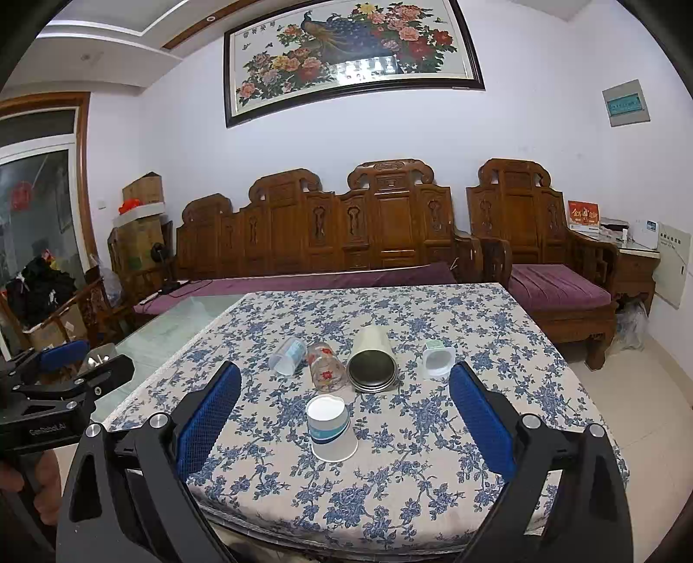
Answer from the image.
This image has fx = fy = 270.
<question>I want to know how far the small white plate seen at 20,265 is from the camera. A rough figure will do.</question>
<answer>The camera can't see the small white plate from here.</answer>
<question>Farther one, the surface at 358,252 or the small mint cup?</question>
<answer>The surface at 358,252.</answer>
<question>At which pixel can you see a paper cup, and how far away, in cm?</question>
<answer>331,427, 31 centimeters</answer>
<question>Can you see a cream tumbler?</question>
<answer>Yes.</answer>
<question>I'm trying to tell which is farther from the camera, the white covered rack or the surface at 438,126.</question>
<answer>I can't find the white covered rack in this picture.</answer>
